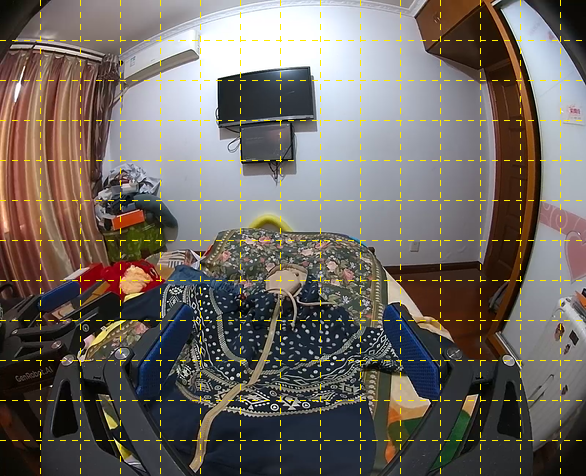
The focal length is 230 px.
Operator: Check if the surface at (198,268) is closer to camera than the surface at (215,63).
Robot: yes
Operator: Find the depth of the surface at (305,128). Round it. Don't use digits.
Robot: one hundred fifty-five centimetres
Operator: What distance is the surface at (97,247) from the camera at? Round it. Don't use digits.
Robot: one hundred forty-four centimetres
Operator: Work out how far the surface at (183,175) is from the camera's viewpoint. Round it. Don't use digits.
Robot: one hundred seventy-six centimetres
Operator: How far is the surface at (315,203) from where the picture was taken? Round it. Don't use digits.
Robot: one hundred seventy-three centimetres
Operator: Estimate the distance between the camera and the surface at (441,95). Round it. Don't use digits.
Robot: one hundred twenty-eight centimetres
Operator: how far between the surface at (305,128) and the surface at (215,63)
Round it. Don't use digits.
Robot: one hundred centimetres
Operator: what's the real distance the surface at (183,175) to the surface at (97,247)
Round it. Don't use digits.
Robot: one hundred one centimetres
